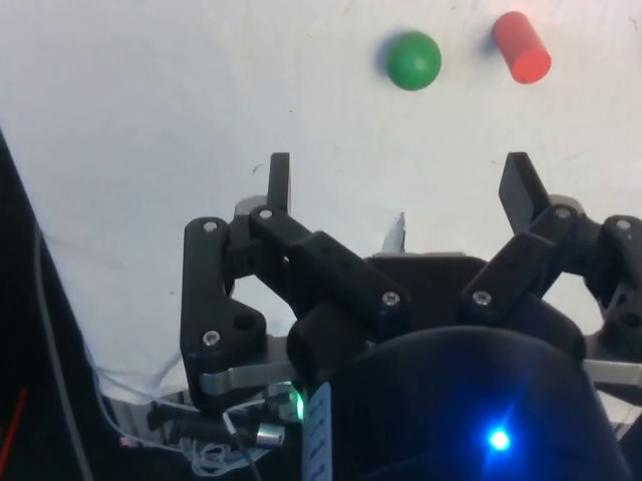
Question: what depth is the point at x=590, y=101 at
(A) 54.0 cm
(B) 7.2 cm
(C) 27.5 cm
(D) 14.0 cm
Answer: A

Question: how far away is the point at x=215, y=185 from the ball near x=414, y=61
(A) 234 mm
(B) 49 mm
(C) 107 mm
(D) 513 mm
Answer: A

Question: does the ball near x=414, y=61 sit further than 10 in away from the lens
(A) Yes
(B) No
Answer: A

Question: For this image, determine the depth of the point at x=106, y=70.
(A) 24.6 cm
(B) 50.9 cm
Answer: B

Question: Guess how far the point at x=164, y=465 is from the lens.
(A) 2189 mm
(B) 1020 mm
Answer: B

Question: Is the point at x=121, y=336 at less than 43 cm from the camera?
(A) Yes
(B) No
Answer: B

